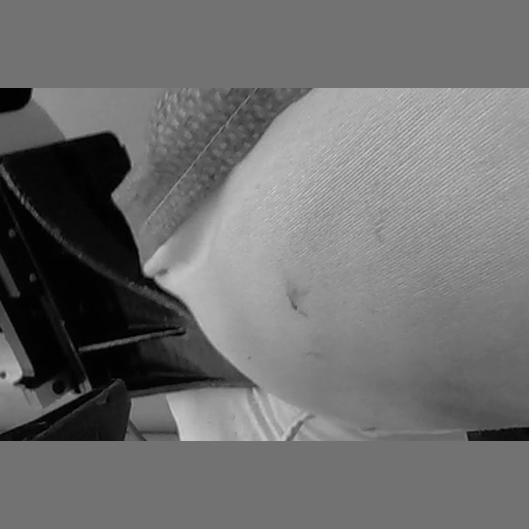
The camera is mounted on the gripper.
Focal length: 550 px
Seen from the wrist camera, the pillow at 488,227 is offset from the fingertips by 2.8 cm right.
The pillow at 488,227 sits 7.5 cm from the camera.
